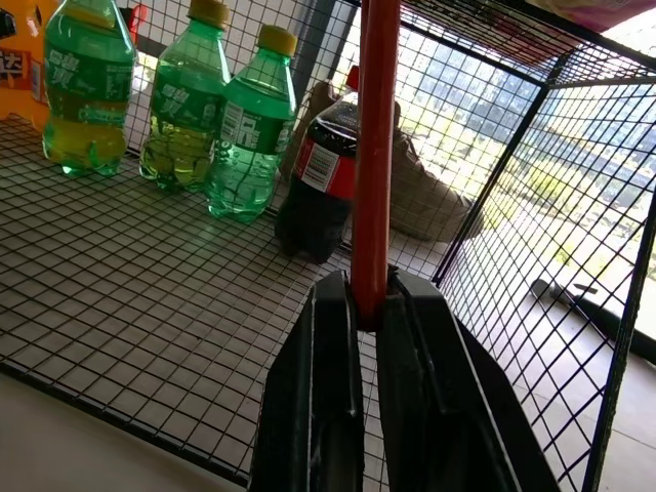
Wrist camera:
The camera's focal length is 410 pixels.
<question>Let me know the depth of the point at [157, 163]. I need it in inches. Return JSON.</question>
<answer>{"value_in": 13.7}</answer>
<question>I want to know how far the point at [363, 121] is from the camera. I need it in inches. Return JSON.</question>
<answer>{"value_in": 3.3}</answer>
<question>Estimate the camera's range to the point at [182, 226]. I need it in inches. Return JSON.</question>
<answer>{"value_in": 12.9}</answer>
<question>Camera distance of the point at [218, 274]? I need it in inches. Return JSON.</question>
<answer>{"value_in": 11.3}</answer>
<question>dist the point at [227, 349] to the point at [182, 226]? I need it in inches. Return JSON.</question>
<answer>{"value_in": 5.4}</answer>
<question>I'd like the distance from the camera to the point at [367, 186]. I need it in inches. Return JSON.</question>
<answer>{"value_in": 3.3}</answer>
<question>Hey, which is nearer the camera, the point at [64, 427] or the point at [227, 349]? Return JSON.</question>
<answer>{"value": "point at [64, 427]"}</answer>
